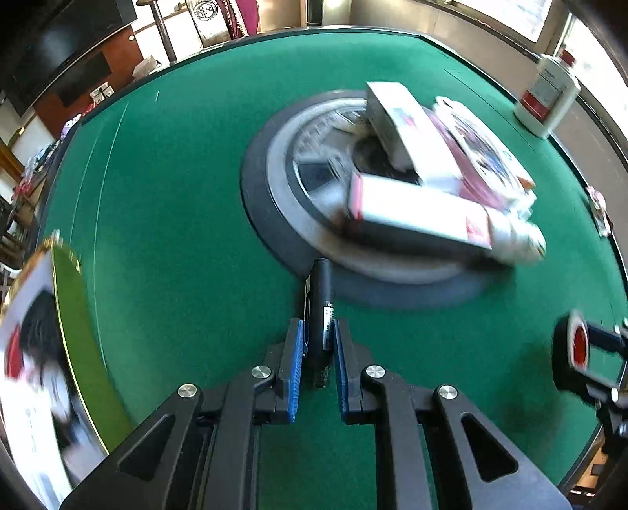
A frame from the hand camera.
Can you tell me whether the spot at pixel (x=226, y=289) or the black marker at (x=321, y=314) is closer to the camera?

the black marker at (x=321, y=314)

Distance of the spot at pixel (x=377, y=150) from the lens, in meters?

0.176 meters

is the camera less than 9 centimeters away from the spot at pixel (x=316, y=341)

no

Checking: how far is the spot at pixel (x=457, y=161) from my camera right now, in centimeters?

13.9 centimeters

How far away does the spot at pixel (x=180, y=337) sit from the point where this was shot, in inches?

5.0 inches

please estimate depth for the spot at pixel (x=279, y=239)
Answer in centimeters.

14.8 centimeters

